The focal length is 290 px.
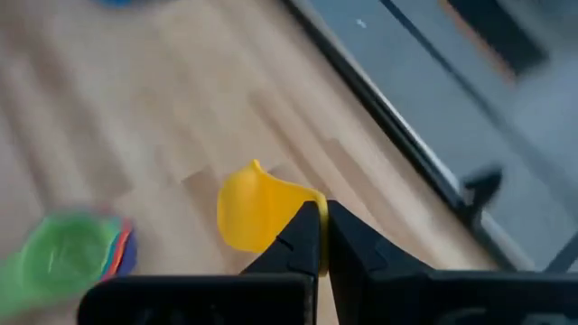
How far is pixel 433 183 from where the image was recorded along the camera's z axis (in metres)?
0.40

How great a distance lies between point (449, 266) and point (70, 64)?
0.56 metres

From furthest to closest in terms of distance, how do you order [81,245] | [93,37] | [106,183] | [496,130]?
1. [496,130]
2. [93,37]
3. [106,183]
4. [81,245]

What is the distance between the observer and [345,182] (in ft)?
1.27

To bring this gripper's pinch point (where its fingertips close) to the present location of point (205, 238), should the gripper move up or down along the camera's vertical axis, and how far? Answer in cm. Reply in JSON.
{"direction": "down", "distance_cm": 6.6}

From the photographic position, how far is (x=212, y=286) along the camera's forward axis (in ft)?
0.11

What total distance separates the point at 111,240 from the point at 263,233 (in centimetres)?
20.4

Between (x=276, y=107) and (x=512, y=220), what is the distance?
1270 millimetres

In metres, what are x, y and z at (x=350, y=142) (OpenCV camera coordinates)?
(0.081, -0.031, 0.414)

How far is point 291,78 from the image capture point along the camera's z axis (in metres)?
0.44

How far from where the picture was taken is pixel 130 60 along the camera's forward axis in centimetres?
40.3

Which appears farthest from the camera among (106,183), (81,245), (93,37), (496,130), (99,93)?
(496,130)

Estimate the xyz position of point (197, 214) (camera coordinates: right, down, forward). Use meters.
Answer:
(-0.111, 0.058, 0.340)

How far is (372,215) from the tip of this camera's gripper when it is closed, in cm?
28.7

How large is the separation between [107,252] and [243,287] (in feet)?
0.93

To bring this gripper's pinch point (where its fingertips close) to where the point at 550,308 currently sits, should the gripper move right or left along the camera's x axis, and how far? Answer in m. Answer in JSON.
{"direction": "right", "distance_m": 0.021}

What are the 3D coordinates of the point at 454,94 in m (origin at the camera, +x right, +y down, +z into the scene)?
(0.638, -0.277, 1.154)

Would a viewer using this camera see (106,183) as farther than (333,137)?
No

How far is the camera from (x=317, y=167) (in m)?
0.39

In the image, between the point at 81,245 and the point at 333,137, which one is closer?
the point at 81,245

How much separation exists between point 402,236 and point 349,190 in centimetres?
8.8

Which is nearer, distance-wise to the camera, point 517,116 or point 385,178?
point 385,178

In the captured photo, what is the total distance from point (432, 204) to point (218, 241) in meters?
0.28

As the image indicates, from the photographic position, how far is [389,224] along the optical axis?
37.6 centimetres

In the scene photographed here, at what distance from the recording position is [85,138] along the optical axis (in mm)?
351

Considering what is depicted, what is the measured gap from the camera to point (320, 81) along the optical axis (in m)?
0.45

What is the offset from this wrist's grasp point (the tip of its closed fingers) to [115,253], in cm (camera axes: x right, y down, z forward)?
(-17.1, 6.2, 15.4)
